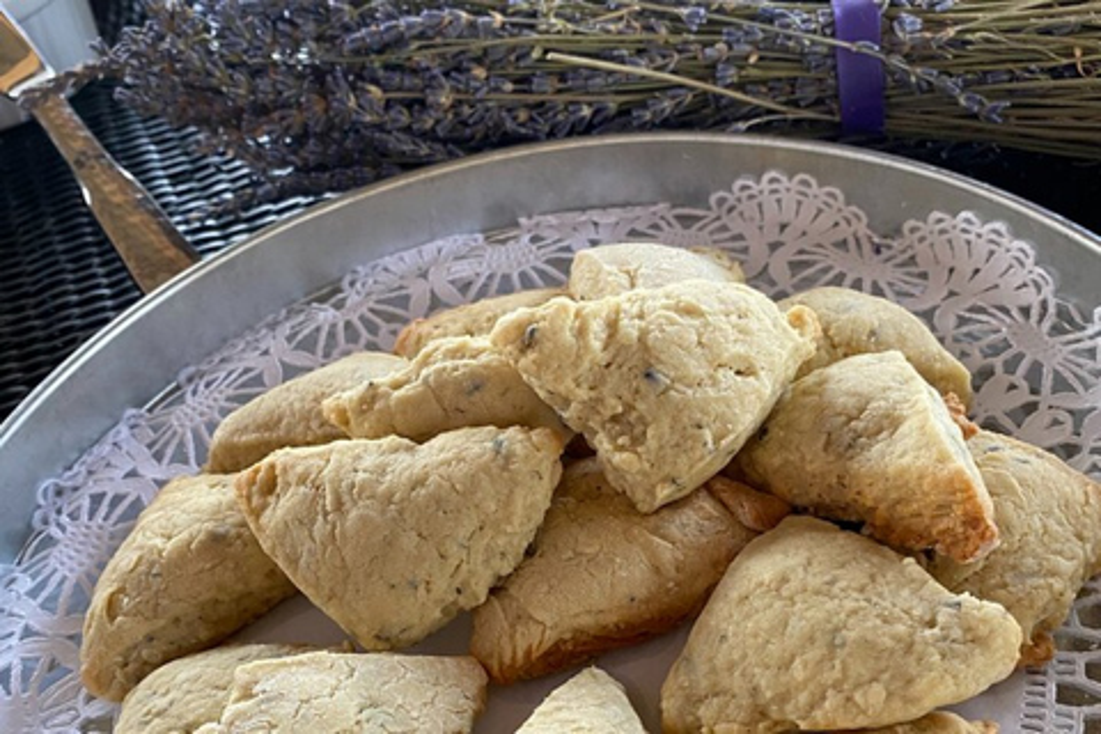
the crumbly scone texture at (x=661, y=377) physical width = 7.1 cm
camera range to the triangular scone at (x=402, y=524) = 46.4 cm
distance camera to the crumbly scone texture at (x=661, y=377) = 46.0 cm
